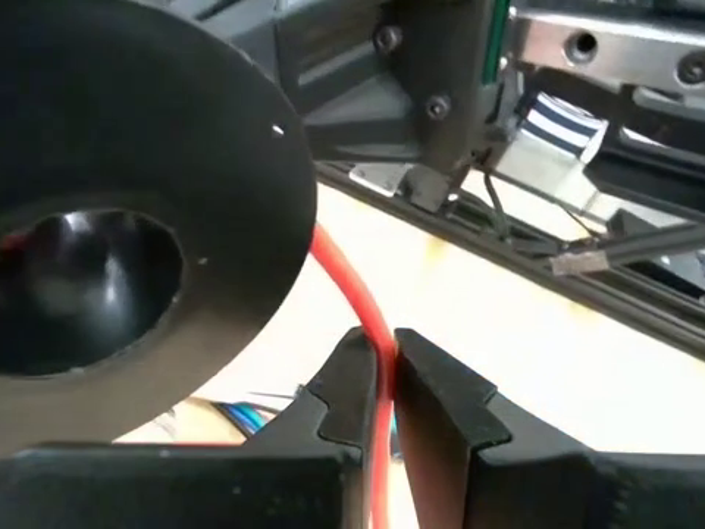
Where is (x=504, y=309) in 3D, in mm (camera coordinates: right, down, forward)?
(139, 41, 443)

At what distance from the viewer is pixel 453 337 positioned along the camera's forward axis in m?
0.400

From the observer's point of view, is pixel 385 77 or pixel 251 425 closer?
pixel 385 77

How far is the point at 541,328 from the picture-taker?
0.441m

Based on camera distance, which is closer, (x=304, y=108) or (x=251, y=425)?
(x=304, y=108)

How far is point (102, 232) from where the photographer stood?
0.235 ft

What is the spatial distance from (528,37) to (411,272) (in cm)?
34.1

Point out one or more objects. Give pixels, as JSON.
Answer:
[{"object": "red cord", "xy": [385, 365]}]

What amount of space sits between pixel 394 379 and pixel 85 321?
0.056m

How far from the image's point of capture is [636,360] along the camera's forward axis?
44.8 centimetres

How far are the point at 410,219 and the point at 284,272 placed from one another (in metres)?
0.418

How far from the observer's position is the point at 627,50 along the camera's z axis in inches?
3.81

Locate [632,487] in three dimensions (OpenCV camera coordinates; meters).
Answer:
(0.020, 0.016, 0.035)

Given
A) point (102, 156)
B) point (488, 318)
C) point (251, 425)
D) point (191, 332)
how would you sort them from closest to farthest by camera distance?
point (102, 156)
point (191, 332)
point (251, 425)
point (488, 318)

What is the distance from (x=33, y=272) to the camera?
0.221 ft

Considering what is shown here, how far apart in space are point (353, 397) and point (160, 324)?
0.111 feet

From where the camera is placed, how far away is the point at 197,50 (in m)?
0.054

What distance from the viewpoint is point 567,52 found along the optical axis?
0.104 metres
